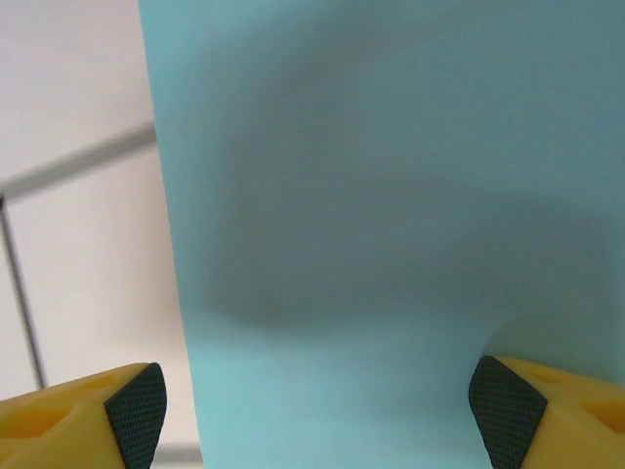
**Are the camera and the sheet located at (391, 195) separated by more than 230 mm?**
no

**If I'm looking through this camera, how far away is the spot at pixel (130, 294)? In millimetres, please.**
approx. 123 mm

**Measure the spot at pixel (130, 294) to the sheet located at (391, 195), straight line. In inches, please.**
approx. 3.4 in

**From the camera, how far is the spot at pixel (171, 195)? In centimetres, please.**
approx. 11.5 cm

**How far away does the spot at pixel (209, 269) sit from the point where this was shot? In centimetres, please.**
approx. 11.3 cm

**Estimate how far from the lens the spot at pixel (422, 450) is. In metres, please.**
approx. 0.098 m

